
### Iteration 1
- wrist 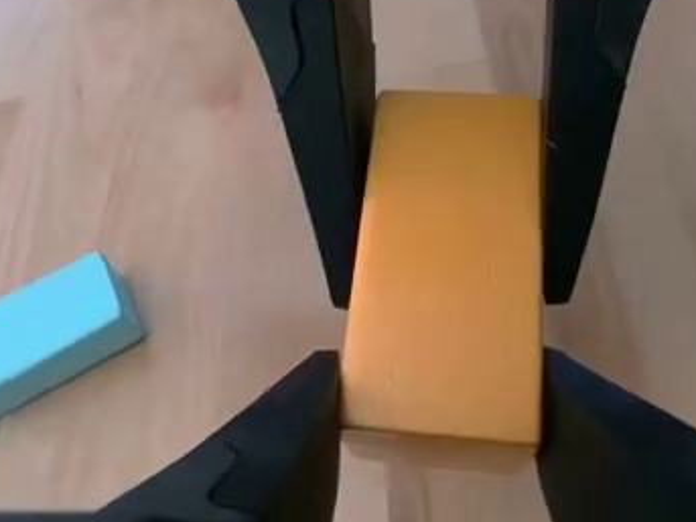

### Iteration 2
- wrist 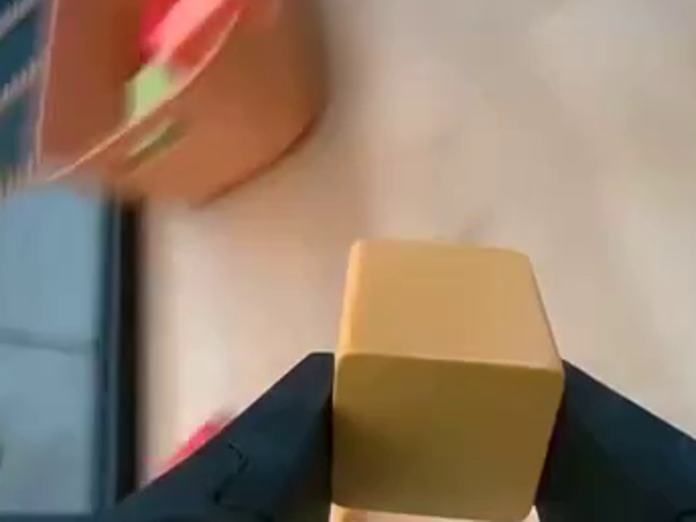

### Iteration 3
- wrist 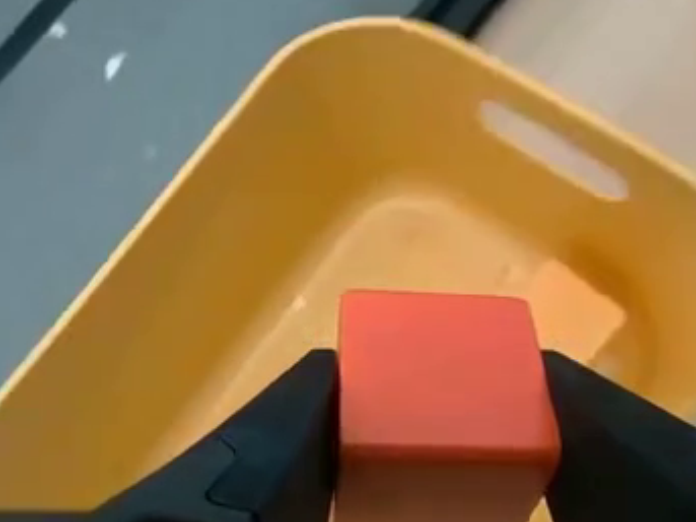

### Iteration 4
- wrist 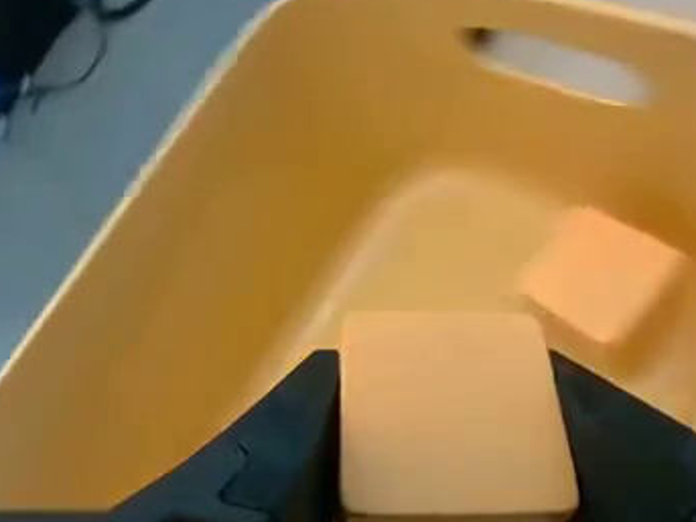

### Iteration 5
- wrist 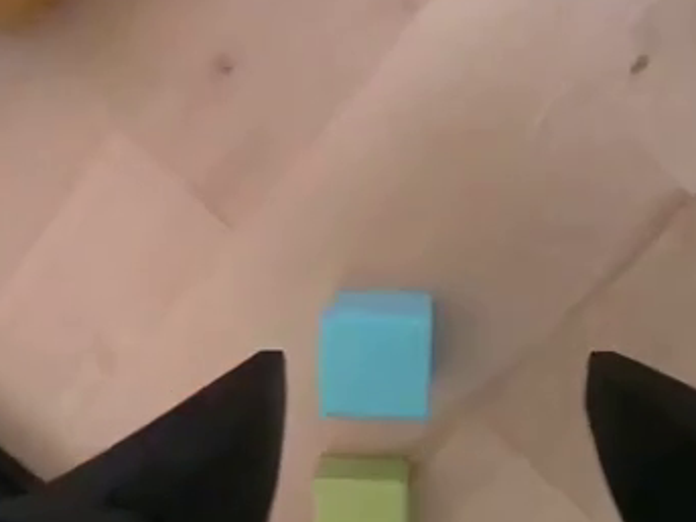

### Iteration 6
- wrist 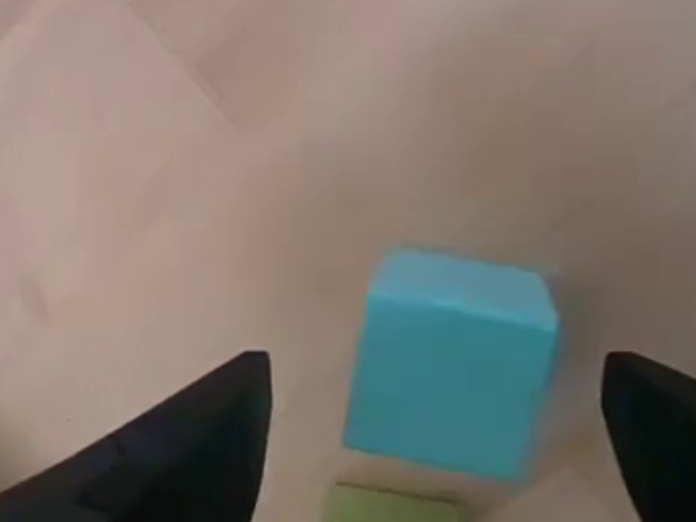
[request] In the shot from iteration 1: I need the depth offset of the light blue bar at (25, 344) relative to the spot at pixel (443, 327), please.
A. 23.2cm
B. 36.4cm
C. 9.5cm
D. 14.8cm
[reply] C.
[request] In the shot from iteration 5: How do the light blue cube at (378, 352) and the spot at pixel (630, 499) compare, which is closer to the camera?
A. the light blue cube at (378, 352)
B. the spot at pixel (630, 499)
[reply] B.
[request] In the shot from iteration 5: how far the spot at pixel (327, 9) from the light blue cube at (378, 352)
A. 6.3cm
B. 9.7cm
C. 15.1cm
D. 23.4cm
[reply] B.
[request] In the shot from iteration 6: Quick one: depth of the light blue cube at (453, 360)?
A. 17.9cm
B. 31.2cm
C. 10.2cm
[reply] C.
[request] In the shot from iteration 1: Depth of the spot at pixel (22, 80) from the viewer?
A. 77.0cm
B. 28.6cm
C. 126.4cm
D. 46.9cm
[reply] B.
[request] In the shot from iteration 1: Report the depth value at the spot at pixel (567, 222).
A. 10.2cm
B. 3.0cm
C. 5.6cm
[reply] A.
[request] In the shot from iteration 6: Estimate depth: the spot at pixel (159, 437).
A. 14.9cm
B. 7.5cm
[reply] B.
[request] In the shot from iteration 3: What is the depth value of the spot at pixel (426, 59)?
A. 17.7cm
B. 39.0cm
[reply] A.
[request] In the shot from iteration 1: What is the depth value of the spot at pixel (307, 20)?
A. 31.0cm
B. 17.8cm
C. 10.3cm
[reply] C.
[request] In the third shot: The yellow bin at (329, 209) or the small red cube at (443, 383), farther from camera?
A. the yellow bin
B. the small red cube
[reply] A.
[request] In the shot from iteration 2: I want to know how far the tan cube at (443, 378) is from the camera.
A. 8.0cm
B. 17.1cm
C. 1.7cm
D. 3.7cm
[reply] A.
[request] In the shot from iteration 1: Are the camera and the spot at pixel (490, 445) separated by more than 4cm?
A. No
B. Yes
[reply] B.
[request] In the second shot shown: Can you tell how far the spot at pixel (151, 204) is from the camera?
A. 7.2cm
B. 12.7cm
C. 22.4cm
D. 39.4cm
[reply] D.
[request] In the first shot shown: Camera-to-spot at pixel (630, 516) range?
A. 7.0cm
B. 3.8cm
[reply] A.
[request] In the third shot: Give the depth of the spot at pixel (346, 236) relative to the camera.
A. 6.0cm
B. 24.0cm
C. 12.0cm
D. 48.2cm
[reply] B.
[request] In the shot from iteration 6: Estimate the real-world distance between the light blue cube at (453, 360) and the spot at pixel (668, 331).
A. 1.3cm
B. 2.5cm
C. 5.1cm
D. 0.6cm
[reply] C.
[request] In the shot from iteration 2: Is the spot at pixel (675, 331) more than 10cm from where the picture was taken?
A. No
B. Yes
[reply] B.
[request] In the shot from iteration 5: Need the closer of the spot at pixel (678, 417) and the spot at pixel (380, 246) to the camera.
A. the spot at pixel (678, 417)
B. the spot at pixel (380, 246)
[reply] A.
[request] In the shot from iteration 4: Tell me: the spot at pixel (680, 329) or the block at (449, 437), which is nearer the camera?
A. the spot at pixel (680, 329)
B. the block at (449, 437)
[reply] B.
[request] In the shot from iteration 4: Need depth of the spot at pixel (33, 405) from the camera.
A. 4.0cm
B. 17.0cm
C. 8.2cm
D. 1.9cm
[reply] B.
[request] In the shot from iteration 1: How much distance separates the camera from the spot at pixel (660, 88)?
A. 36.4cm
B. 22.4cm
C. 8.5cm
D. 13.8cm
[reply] B.
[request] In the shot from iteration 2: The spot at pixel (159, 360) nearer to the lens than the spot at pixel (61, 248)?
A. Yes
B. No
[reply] A.
